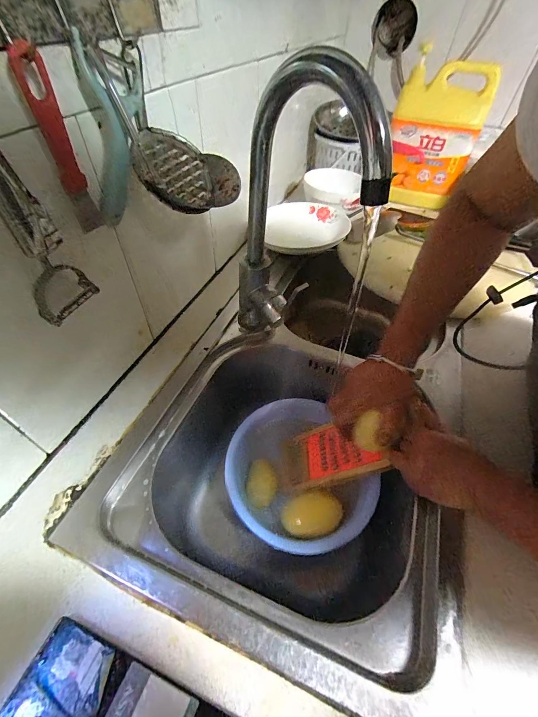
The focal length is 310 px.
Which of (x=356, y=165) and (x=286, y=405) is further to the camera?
(x=356, y=165)

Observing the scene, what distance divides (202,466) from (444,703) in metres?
0.38

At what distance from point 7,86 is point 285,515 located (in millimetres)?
520

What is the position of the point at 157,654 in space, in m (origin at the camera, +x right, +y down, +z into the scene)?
(-0.089, 0.236, 0.250)

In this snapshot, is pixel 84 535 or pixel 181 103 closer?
pixel 84 535

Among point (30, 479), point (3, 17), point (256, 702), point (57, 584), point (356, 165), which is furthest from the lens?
point (356, 165)

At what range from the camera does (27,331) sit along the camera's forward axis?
286mm

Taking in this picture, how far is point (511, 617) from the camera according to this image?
0.27 metres

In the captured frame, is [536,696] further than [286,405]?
No

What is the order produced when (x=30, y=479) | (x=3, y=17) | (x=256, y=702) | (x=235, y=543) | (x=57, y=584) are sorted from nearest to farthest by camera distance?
1. (x=3, y=17)
2. (x=256, y=702)
3. (x=57, y=584)
4. (x=30, y=479)
5. (x=235, y=543)

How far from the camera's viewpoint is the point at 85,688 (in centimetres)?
23.1

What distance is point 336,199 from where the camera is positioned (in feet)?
2.17

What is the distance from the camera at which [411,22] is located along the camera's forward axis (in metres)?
0.80

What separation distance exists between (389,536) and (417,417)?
0.676ft

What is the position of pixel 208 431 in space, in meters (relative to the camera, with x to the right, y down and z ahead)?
(-0.102, 0.123, 0.526)

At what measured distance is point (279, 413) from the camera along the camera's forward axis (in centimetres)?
52.7

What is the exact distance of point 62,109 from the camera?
25.4cm

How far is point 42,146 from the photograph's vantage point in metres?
0.24

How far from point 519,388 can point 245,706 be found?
0.45m

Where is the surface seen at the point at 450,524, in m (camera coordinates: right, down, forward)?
(0.191, 0.174, 0.329)

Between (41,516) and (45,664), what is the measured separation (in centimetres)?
11.9

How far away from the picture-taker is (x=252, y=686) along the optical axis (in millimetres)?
243

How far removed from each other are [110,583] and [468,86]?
3.165 feet
